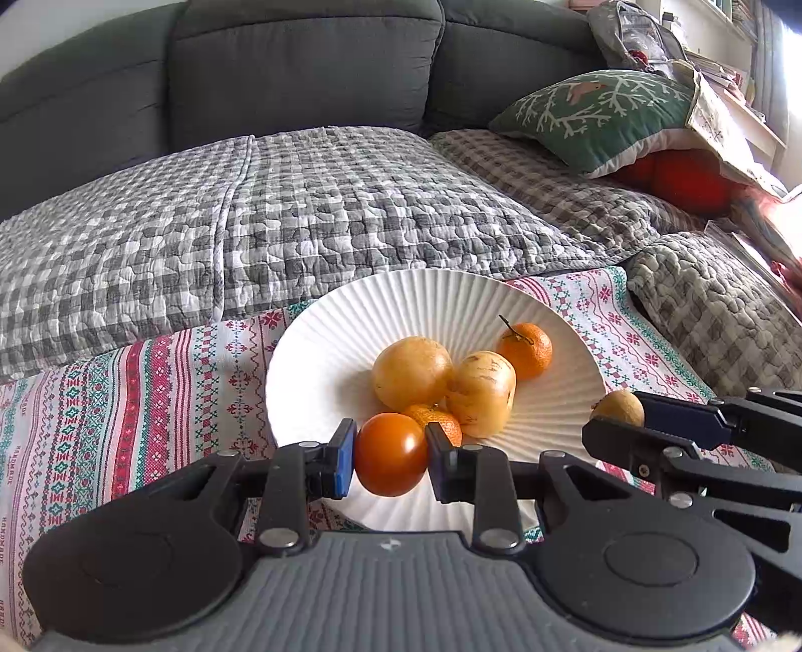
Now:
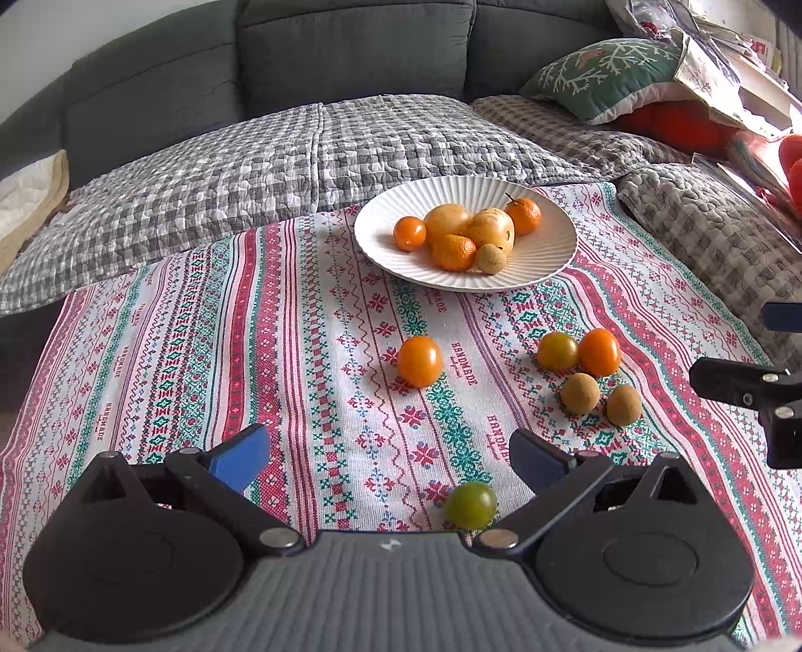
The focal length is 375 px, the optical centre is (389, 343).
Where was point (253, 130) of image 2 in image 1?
[168, 172]
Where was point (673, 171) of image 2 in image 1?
[693, 250]
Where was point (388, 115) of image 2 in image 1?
[330, 155]
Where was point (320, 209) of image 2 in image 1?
[226, 315]
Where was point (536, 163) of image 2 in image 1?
[528, 240]
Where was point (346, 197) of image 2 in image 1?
[262, 296]
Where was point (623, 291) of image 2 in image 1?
hidden
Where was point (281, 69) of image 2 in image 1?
[210, 92]
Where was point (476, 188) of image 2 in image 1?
[451, 293]
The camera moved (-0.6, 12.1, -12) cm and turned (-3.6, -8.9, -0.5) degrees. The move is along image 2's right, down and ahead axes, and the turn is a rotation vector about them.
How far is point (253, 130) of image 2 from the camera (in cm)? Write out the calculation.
In image 1: (168, 172)
Lens distortion: too large to triangulate
Depth by eye ≈ 64.5 cm
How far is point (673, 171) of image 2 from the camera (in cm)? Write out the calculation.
In image 1: (693, 250)
Lens distortion: too large to triangulate
Depth by eye ≈ 36.9 cm
